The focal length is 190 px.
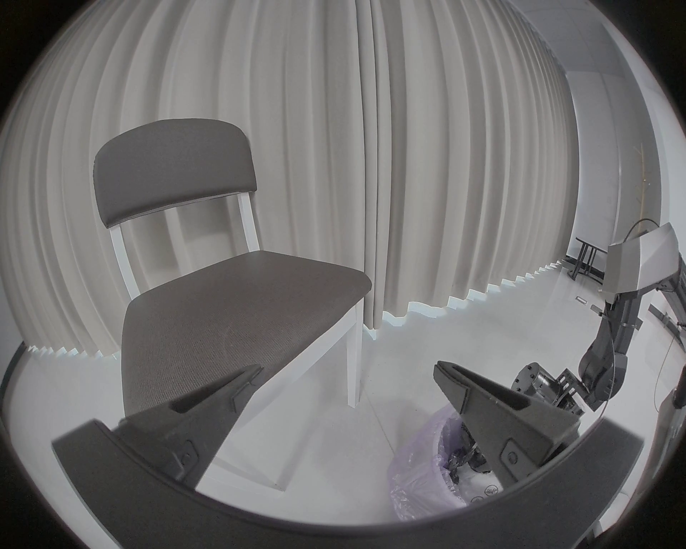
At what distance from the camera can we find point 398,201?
0.675m

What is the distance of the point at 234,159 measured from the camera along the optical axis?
390 mm

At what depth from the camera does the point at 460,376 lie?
0.223ft

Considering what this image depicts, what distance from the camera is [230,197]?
1.778 ft

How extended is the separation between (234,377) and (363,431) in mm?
535

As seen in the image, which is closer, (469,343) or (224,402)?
(224,402)

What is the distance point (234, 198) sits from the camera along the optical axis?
0.545 meters

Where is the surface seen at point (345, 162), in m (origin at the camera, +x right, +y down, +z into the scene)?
(0.009, -0.358, 0.529)

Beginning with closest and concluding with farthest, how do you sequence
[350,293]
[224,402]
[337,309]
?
[224,402], [337,309], [350,293]

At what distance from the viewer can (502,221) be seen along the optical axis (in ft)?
2.650

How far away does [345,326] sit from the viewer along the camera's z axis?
0.313 metres

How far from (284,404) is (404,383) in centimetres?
40.7

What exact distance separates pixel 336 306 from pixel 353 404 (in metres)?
0.420

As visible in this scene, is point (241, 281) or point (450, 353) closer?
point (241, 281)

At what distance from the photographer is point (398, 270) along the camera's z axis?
0.775 meters

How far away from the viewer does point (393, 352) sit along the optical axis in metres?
0.700

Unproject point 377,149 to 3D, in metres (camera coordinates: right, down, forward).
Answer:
(0.111, -0.401, 0.513)

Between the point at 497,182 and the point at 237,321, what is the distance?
47.93 inches

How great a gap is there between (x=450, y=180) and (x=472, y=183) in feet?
0.533

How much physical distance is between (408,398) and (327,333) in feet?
1.497

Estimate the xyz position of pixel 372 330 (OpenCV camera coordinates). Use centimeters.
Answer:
(13.8, 25.3, 82.6)

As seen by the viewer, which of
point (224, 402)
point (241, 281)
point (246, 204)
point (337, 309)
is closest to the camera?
point (224, 402)
